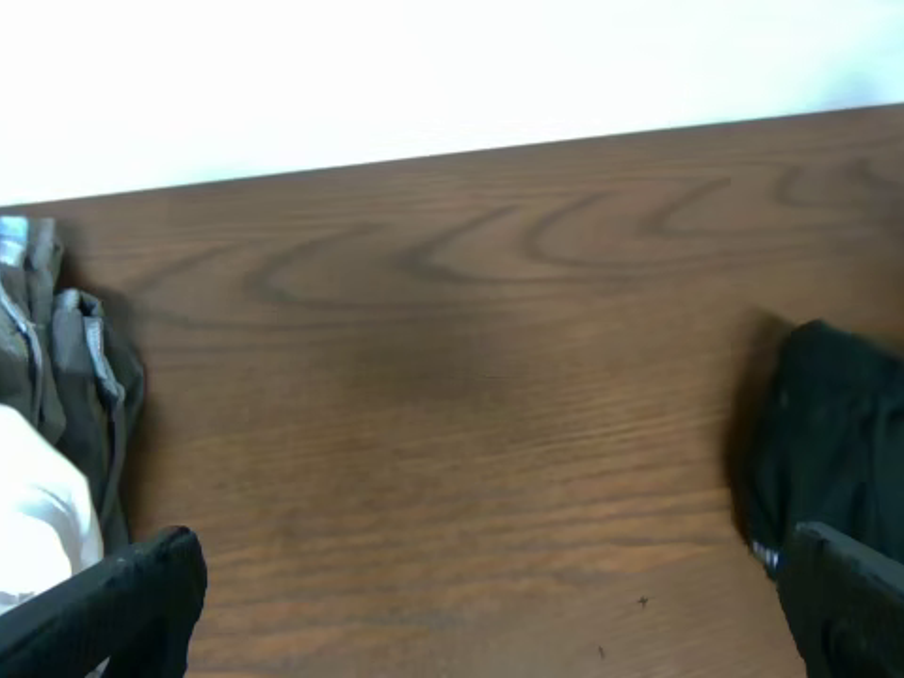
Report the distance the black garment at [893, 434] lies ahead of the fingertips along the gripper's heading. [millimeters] 231 millimeters
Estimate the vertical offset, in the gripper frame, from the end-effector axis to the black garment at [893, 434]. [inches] 5.4 inches down
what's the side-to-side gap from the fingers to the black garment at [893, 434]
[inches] 9.4 inches right
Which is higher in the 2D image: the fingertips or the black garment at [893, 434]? the black garment at [893, 434]
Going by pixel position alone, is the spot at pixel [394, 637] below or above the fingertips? below
